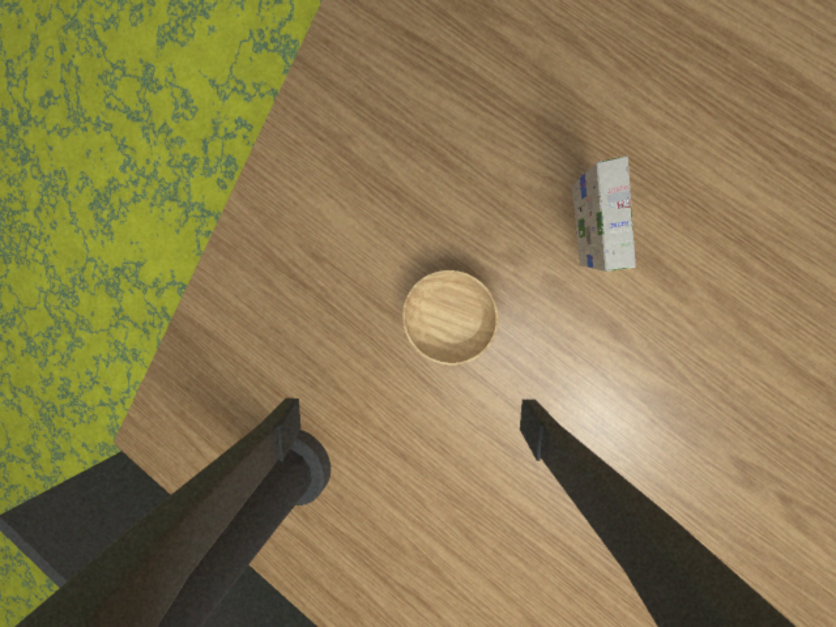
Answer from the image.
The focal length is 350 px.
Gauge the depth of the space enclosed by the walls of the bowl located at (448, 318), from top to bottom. Around 2.2 centimeters.
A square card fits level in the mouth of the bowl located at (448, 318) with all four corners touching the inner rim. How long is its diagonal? Around 8.3 centimeters.
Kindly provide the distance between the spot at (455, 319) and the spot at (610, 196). Around 16.7 centimeters.
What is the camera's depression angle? Around 73°.
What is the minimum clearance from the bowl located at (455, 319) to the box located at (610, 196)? Around 7.7 centimeters.
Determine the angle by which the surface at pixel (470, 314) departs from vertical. Around 90°.
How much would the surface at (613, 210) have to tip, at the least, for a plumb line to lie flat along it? Around 90°.
